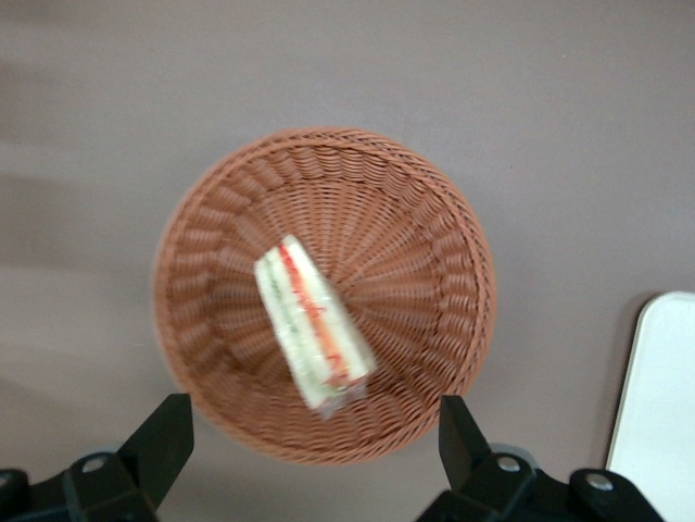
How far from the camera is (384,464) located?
1.416 ft

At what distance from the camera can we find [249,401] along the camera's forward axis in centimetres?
39.3

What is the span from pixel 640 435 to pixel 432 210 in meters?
0.32

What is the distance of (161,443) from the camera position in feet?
0.40

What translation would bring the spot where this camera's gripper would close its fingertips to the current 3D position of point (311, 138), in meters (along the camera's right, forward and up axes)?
(-0.020, 0.178, 0.156)

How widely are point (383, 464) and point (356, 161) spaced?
0.30m

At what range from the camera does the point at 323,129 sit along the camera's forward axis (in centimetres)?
34.1

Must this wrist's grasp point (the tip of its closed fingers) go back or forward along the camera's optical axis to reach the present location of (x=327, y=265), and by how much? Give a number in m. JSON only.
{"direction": "forward", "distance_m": 0.231}

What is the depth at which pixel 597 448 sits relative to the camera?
17.10 inches

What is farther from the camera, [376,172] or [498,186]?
[498,186]

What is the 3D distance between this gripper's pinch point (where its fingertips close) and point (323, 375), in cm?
13.8

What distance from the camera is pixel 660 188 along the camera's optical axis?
40.8 cm

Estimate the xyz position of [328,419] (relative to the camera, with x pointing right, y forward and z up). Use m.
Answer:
(-0.021, 0.402, -0.145)

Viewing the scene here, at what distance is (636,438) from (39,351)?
0.61 metres

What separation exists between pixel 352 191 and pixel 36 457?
1.353 feet

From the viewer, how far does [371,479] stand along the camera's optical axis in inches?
17.05

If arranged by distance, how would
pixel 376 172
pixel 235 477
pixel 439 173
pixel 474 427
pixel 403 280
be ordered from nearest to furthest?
1. pixel 474 427
2. pixel 439 173
3. pixel 376 172
4. pixel 403 280
5. pixel 235 477

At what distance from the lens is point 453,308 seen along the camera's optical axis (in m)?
0.39

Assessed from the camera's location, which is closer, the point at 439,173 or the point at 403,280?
the point at 439,173

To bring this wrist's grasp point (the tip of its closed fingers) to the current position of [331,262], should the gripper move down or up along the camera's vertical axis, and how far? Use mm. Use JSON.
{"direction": "up", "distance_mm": 56}

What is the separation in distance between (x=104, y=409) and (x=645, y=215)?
0.57 meters

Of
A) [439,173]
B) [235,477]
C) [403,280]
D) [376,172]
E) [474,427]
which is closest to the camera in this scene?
[474,427]

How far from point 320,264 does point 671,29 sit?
0.39m

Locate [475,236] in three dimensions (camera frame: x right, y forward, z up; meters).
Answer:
(0.104, 0.350, 0.025)

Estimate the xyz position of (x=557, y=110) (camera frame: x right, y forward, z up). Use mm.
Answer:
(197, 398, 148)

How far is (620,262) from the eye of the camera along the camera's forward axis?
1.360 feet

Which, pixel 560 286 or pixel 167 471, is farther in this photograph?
pixel 560 286
